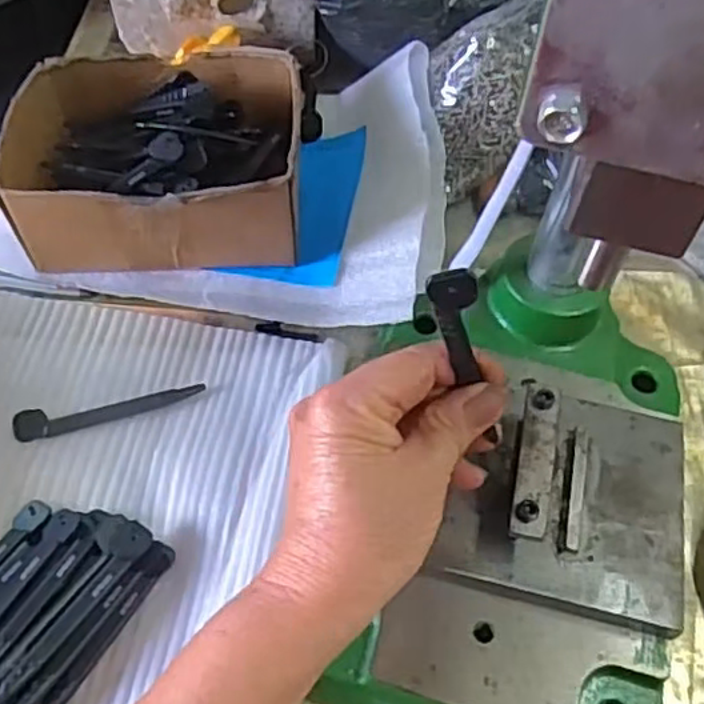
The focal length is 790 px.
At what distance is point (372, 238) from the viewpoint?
0.46 metres

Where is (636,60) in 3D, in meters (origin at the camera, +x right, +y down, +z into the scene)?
(0.059, -0.061, 0.164)

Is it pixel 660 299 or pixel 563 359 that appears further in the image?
pixel 660 299

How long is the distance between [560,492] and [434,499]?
0.319ft

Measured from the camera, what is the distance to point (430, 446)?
0.28 metres

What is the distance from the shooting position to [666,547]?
0.34 meters

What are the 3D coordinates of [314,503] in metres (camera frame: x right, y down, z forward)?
(-0.013, 0.051, 0.269)

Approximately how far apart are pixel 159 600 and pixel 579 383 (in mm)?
228

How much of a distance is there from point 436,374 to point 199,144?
0.766ft

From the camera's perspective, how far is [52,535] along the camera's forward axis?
1.229ft

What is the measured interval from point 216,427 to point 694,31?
0.31m

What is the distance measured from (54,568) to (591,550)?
0.24 m

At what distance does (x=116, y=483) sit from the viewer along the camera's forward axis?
398 millimetres

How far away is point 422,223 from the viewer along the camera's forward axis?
444mm

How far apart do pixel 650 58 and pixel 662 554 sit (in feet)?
0.79

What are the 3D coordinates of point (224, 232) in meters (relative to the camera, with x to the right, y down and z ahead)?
(-0.071, -0.066, 0.437)

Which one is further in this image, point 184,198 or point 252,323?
point 252,323

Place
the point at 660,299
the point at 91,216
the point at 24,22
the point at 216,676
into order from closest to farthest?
the point at 216,676 → the point at 91,216 → the point at 660,299 → the point at 24,22

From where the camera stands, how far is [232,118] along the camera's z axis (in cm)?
48.7

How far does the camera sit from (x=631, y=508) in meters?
0.35

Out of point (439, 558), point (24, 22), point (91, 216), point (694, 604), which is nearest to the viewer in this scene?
point (439, 558)

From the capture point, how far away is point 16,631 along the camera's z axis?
13.56 inches
